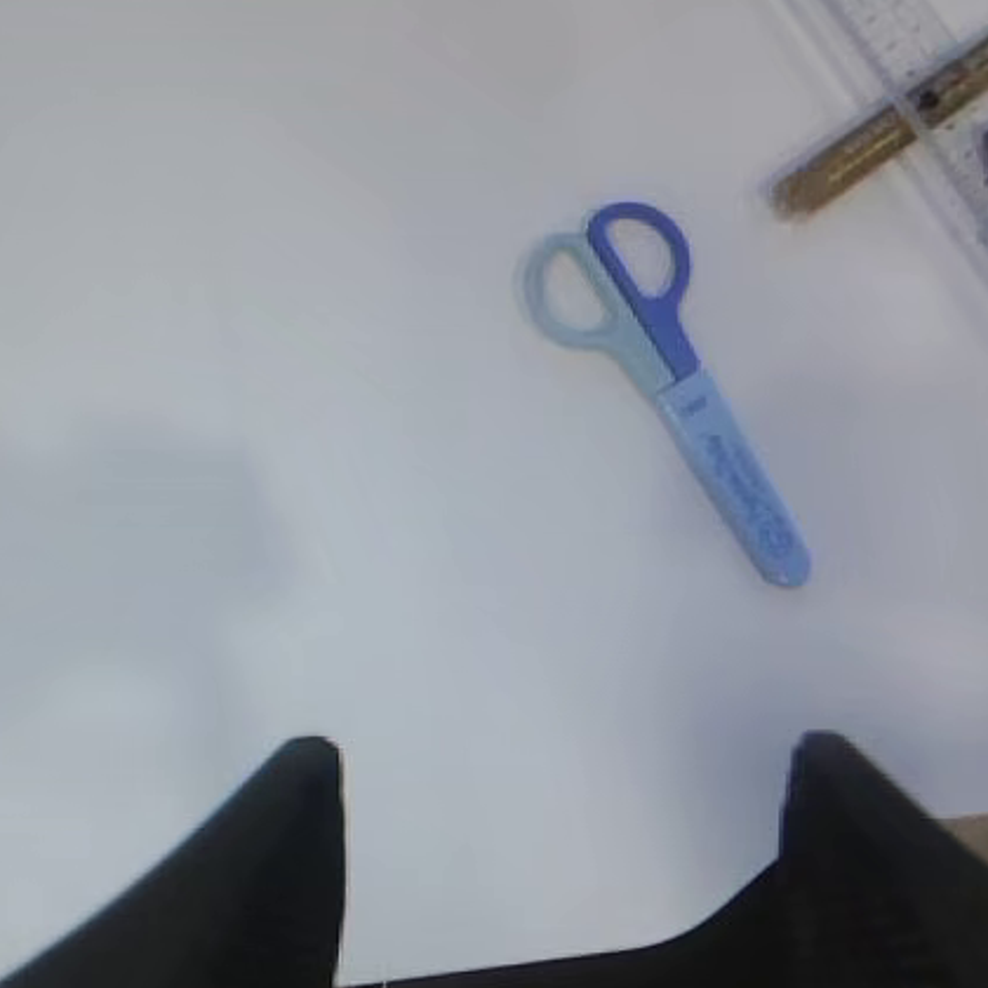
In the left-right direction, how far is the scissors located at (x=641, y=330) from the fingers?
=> From here, 1.0 in to the right.
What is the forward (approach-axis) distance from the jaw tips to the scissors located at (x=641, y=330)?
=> Around 9.1 in forward.
